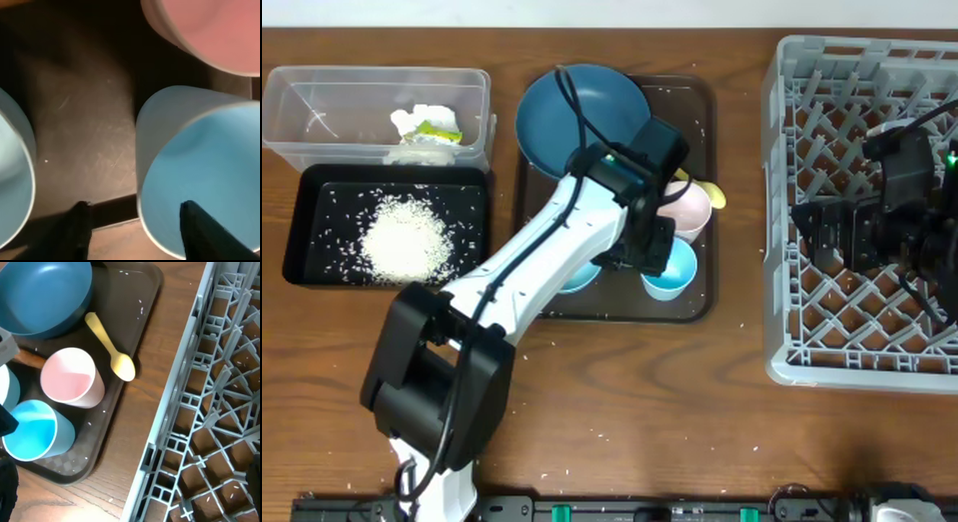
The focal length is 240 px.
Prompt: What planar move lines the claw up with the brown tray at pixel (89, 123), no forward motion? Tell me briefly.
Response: Shift it 30 mm to the left and 4 mm up.

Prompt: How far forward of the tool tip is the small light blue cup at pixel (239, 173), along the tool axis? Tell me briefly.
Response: 30 mm or so.

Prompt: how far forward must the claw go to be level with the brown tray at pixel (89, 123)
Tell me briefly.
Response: 78 mm.

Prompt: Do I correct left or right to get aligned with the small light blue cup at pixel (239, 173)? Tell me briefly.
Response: Looks like right.

